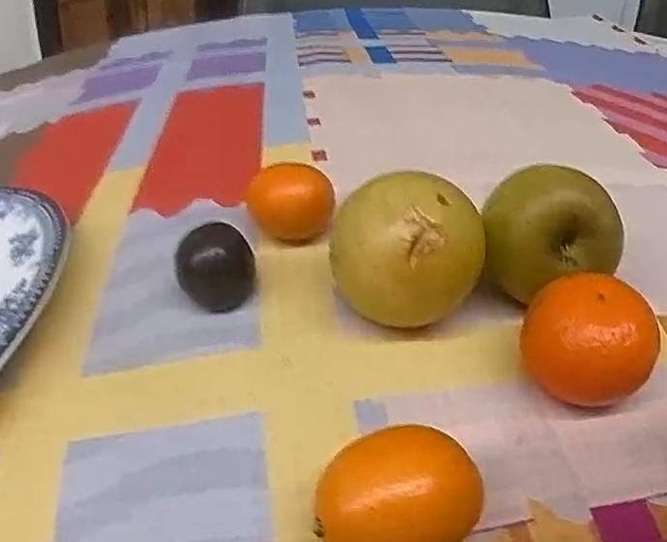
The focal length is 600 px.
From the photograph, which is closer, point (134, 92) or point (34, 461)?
point (34, 461)

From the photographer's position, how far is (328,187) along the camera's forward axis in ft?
0.746

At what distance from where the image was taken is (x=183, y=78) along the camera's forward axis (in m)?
0.439

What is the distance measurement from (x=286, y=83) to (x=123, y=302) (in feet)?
0.801

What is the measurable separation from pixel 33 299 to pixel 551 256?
0.174m

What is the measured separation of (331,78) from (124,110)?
0.471 ft

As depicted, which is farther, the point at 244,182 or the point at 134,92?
the point at 134,92

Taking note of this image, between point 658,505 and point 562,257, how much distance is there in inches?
3.20

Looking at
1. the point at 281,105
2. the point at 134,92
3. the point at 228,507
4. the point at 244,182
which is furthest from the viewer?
the point at 134,92

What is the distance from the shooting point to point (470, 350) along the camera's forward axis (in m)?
0.183

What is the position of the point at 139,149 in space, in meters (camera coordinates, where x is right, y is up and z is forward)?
(-0.112, 0.074, 0.329)

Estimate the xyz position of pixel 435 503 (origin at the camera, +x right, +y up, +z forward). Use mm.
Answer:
(20, -46, 112)

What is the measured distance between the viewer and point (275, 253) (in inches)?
9.06

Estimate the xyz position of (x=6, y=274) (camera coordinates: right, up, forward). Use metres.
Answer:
(-0.136, 0.007, 0.223)

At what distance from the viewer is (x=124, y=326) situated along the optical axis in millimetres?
201

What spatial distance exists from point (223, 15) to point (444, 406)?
1304 millimetres

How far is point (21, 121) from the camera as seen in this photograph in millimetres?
416

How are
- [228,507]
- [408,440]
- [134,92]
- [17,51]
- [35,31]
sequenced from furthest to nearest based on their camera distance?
[17,51] > [35,31] > [134,92] > [228,507] > [408,440]

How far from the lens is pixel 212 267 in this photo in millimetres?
195

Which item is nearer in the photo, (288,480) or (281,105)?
(288,480)

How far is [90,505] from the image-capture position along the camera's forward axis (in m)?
0.143

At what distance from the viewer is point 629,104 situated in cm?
39.7

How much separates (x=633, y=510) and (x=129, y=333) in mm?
168
